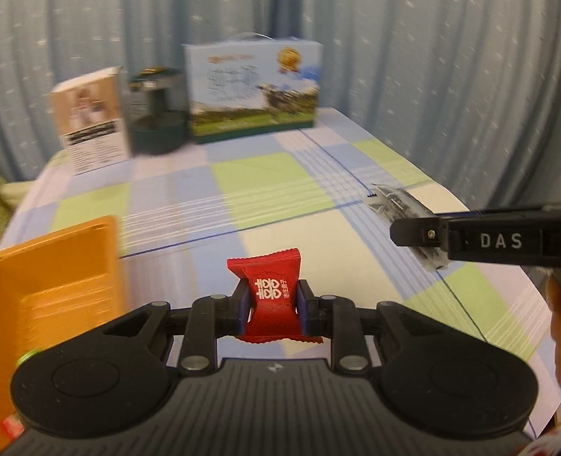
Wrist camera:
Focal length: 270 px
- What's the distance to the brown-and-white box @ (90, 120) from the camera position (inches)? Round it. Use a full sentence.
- The brown-and-white box @ (90, 120) appears at a camera distance of 15 in.
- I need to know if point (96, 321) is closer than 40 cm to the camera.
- yes
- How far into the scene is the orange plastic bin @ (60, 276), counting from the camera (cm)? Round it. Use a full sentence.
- Looking through the camera, the orange plastic bin @ (60, 276) is about 25 cm away.
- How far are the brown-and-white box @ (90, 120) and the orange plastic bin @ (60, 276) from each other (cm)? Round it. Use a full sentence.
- The brown-and-white box @ (90, 120) and the orange plastic bin @ (60, 276) sit about 31 cm from each other.
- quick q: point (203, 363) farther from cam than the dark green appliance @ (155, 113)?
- no
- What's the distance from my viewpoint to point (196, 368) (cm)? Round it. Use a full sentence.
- From the viewpoint of this photo, point (196, 368) is 6 cm away.
